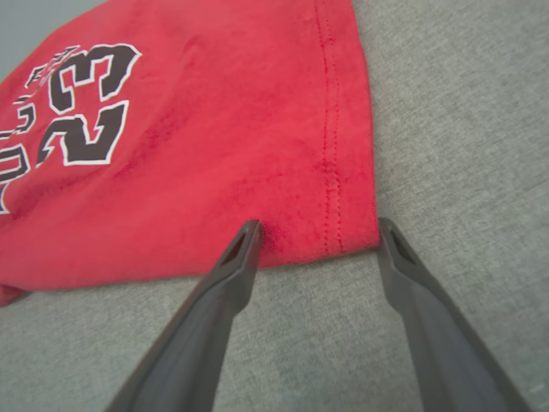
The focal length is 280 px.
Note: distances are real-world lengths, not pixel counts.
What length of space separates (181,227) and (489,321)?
11.3cm

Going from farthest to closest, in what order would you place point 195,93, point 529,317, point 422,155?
point 195,93 > point 422,155 > point 529,317

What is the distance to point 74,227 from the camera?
6.14 inches

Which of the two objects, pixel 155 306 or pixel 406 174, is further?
pixel 155 306

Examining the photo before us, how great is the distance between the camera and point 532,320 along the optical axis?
0.07 meters

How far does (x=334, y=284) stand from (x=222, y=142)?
0.08 metres

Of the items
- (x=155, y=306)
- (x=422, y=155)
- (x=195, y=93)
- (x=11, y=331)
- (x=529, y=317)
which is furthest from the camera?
(x=11, y=331)

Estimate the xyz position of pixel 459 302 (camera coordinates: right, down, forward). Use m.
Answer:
(0.055, 0.029, 0.078)

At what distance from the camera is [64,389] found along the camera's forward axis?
0.14 metres

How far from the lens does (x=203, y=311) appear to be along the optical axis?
7.2 cm

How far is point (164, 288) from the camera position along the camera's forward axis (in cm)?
12.5

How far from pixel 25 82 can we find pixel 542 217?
14.58 inches

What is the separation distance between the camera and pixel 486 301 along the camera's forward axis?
75 millimetres

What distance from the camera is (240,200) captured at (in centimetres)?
11.3

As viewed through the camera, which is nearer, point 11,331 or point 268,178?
point 268,178

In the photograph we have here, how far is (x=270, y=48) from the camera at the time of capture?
12.9cm

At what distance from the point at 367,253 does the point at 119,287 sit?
0.371 ft

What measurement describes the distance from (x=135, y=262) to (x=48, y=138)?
136 millimetres

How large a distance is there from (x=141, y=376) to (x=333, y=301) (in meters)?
0.06

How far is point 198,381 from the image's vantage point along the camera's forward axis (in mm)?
61

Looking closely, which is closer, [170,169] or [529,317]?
[529,317]

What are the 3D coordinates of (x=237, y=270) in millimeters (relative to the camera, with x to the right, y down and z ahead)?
(-10, 19, 84)

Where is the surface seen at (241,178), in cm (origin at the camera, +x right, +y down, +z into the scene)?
(-1.3, -1.1, 11.5)
